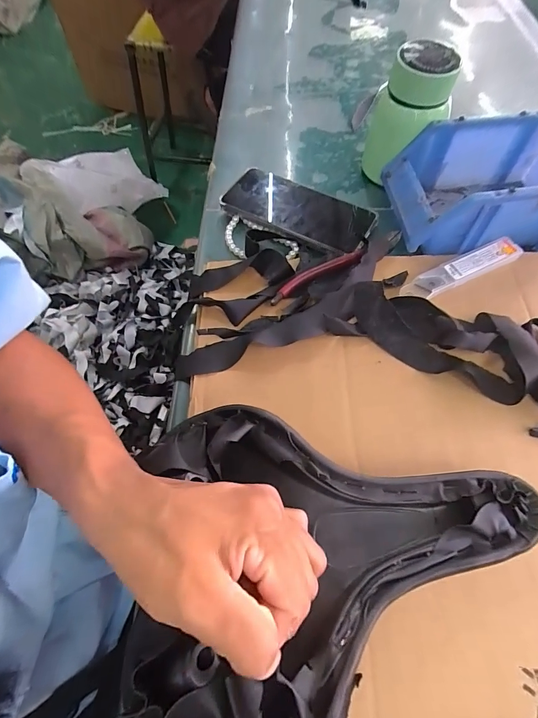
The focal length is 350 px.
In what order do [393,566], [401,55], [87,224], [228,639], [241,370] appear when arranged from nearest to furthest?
[228,639], [393,566], [241,370], [401,55], [87,224]

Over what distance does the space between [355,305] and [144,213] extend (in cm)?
156.3

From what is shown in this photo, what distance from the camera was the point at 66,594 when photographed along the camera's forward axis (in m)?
0.312

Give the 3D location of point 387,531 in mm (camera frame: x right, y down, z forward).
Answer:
(70, 102, 209)

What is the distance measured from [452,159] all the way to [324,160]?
15.3 centimetres

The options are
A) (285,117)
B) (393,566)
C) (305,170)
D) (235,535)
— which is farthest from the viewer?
(285,117)

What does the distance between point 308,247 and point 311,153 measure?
185 mm

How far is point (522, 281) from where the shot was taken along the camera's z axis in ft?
1.122

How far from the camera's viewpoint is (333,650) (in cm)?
16.9

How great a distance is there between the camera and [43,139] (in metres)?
2.048

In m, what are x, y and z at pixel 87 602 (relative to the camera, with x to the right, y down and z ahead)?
(-0.168, 0.226, 0.328)

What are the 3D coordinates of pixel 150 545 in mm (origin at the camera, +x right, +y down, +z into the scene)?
(-48, 76, 143)

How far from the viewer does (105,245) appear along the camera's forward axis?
1149 millimetres

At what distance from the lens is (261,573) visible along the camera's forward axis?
150 millimetres

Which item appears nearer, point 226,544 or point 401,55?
point 226,544

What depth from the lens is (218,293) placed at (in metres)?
0.338

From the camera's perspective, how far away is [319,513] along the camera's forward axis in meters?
0.212

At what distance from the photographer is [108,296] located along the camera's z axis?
1181 millimetres

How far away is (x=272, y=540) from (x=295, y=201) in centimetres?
35.2

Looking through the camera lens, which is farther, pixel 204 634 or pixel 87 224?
pixel 87 224

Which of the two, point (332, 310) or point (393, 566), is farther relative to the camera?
point (332, 310)

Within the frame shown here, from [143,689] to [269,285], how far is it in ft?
0.920

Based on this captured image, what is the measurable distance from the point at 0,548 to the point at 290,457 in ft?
0.586
